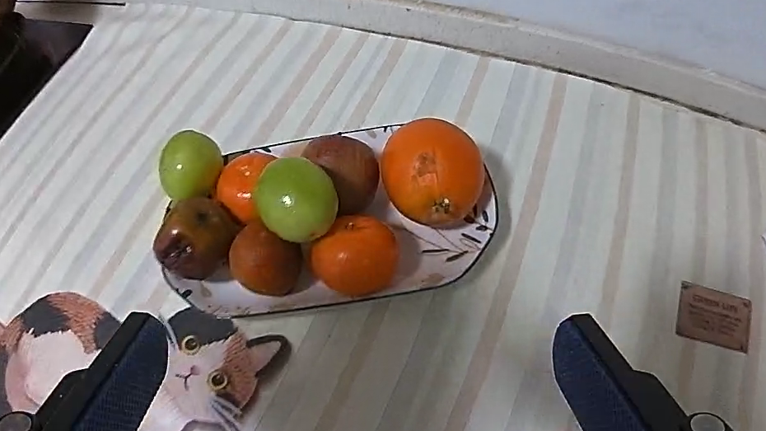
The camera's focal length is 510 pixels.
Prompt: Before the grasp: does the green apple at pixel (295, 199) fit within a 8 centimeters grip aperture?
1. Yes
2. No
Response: 1

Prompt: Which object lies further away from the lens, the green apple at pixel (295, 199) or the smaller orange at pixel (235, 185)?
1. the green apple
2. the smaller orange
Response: 2

